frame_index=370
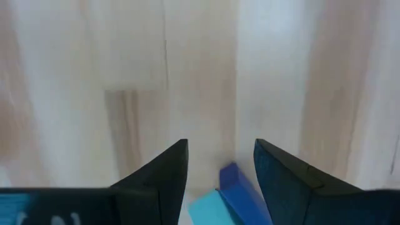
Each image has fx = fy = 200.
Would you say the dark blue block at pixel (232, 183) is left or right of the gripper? Confirmed: right.
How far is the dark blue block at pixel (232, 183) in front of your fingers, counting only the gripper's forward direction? About 3.0 cm along the axis.
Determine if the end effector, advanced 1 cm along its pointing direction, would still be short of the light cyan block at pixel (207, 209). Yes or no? Yes.
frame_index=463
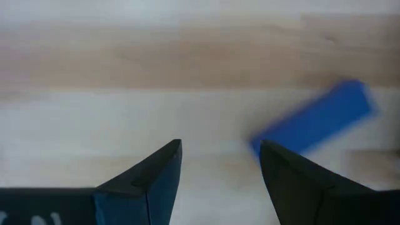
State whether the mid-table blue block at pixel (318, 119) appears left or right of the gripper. I'd say right.
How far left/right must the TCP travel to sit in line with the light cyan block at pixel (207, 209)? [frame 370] 0.7 cm to the left or so.
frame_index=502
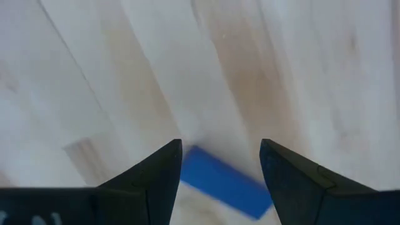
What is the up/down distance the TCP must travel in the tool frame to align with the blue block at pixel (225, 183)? Around 5.2 cm down, I think.
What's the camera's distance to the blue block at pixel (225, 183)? The blue block at pixel (225, 183) sits about 15.9 cm away.
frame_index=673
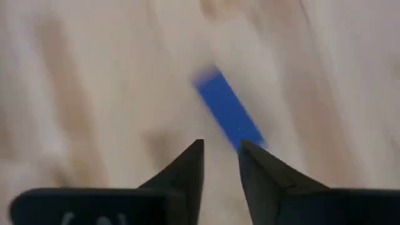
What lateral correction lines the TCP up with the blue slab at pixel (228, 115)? Something like 1.3 cm to the right.
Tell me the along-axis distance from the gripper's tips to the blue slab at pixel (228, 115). About 7.4 cm.
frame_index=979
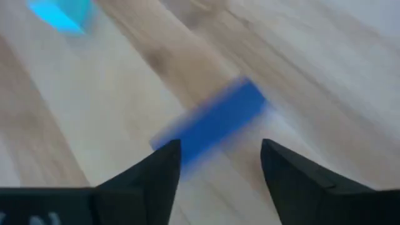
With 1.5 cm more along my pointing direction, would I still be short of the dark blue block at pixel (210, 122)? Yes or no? Yes.
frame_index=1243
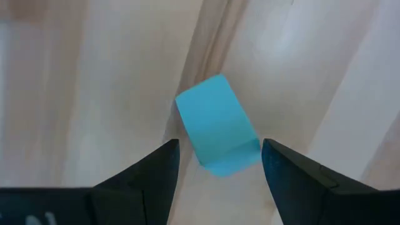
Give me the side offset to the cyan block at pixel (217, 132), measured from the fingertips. Estimate: 0.3 cm to the left.
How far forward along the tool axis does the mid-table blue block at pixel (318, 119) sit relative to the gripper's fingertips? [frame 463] Roughly 3.6 cm.
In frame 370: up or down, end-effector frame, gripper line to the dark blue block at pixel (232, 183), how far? Estimate: 4.8 cm down.
